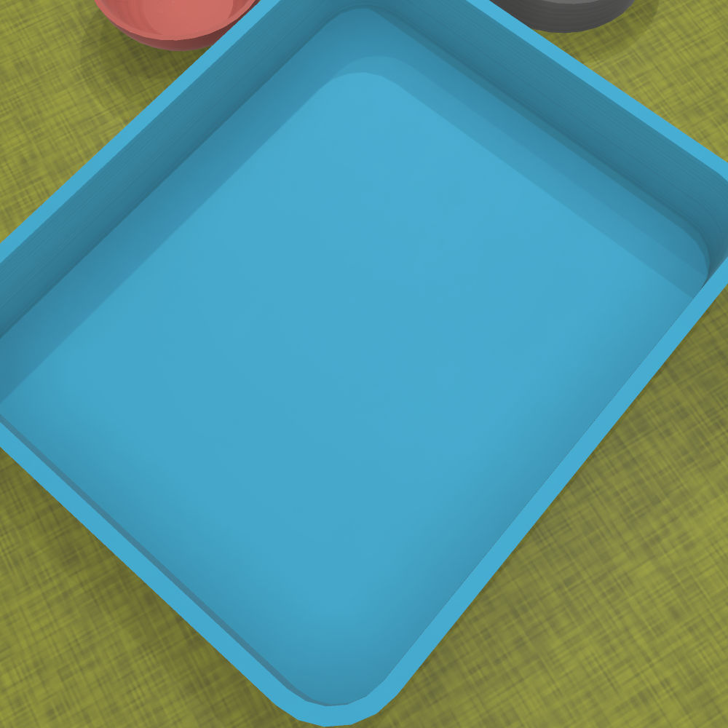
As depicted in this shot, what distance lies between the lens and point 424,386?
0.466 meters

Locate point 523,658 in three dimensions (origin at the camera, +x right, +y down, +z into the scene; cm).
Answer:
(7.1, 13.1, 42.8)

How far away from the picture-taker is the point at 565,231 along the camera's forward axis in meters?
0.492

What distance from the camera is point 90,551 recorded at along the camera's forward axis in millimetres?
445

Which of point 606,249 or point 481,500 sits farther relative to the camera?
point 606,249

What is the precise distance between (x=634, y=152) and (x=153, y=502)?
289mm

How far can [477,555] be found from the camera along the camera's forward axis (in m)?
0.440

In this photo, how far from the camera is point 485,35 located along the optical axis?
49.0 cm

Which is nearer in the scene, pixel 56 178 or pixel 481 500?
pixel 481 500

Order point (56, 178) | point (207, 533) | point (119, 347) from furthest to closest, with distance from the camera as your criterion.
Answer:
point (56, 178), point (119, 347), point (207, 533)

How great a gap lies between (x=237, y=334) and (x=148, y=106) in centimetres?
11.7

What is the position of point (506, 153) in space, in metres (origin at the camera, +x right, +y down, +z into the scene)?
(0.075, -0.110, 0.506)

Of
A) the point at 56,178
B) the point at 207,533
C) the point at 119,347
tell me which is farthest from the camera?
the point at 56,178

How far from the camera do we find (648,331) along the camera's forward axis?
0.474m

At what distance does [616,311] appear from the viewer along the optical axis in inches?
18.79

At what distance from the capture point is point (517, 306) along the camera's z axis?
47.9 centimetres

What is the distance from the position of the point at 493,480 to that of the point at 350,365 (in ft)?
0.289

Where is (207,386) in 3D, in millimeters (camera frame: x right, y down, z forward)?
(-76, 11, 467)

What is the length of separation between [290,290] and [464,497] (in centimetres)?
13.4

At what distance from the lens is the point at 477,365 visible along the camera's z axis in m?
0.469

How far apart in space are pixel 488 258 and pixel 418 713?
22.0 cm
